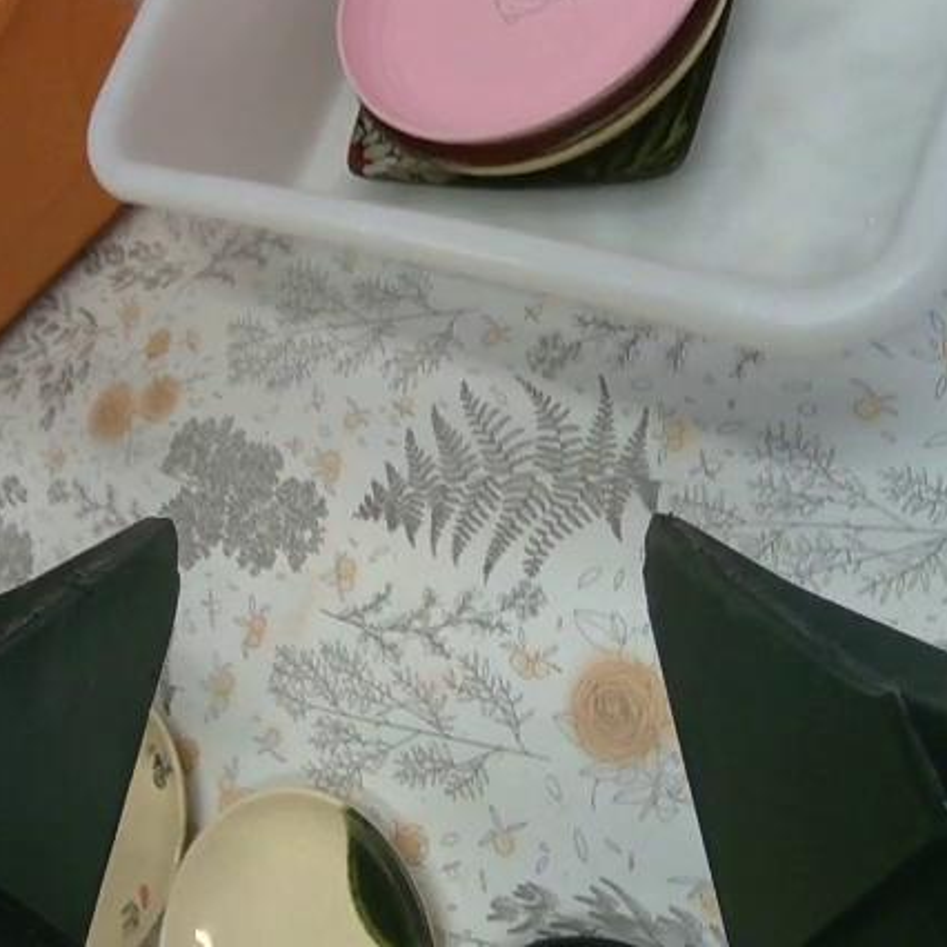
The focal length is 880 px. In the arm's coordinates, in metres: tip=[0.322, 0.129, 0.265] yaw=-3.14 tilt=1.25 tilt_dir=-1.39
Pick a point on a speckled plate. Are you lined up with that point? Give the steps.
Speckled plate: pixel (292, 868)
Going straight down, the gripper lands at: (703, 644)
Gap right in the image ≈ -0.201 m
Gap up in the image ≈ -0.099 m
Image right, in the arm's axes = (cos(yaw), sin(yaw)) = (cos(-3.14), sin(-3.14)) = (-1.000, -0.002)
Image up, in the arm's axes = (-sin(yaw), cos(yaw)) = (0.002, -1.000)
Move = gap right · image right + gap up · image up = -0.201 · (-1.000, -0.002) + (-0.099) · (0.002, -1.000) = (0.201, 0.099) m
New position = tip + move = (0.322, 0.129) + (0.201, 0.099) = (0.523, 0.228) m
Distance to move = √(0.201² + 0.099²) = 0.224 m
Lined up (within 0.02 m)? 0.224 ≥ 0.02, so no
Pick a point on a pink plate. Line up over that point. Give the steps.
Pink plate: pixel (503, 1)
Going straight down, the gripper lands at: (703, 644)
Gap right in the image ≈ -0.058 m
Gap up in the image ≈ 0.317 m
Image right, in the arm's axes = (cos(yaw), sin(yaw)) = (cos(-3.14), sin(-3.14)) = (-1.000, -0.002)
Image up, in the arm's axes = (-sin(yaw), cos(yaw)) = (0.002, -1.000)
Move = gap right · image right + gap up · image up = -0.058 · (-1.000, -0.002) + 0.317 · (0.002, -1.000) = (0.059, -0.317) m
New position = tip + move = (0.322, 0.129) + (0.059, -0.317) = (0.381, -0.188) m
Distance to move = √(0.059² + (-0.317)²) = 0.322 m
Lined up already (within 0.02 m)? 0.322 ≥ 0.02, so no
